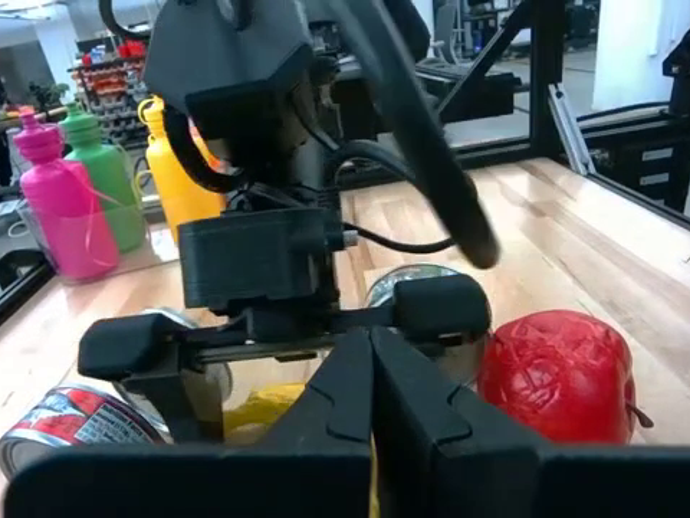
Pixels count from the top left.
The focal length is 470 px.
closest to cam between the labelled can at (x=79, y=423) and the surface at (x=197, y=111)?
the surface at (x=197, y=111)
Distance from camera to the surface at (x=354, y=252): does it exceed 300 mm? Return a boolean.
true
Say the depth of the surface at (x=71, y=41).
391 cm
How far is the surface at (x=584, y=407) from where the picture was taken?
21 cm
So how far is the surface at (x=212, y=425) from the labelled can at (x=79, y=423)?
6 cm
